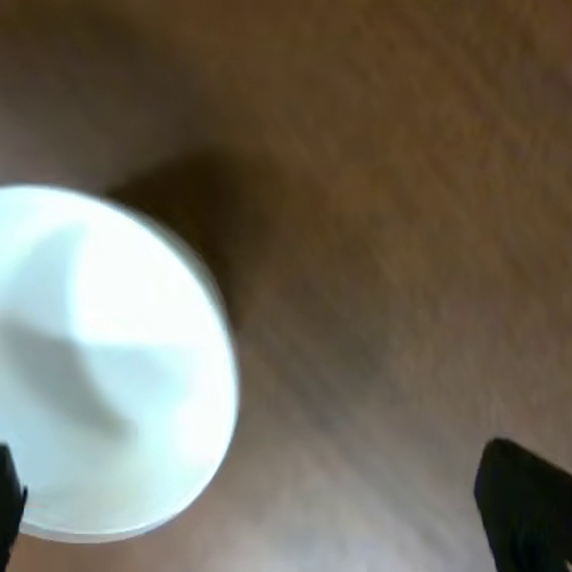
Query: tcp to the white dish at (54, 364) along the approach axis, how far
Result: about 10.5 cm
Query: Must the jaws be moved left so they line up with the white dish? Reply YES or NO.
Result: YES
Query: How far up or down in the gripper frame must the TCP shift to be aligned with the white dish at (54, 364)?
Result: 5.0 cm down
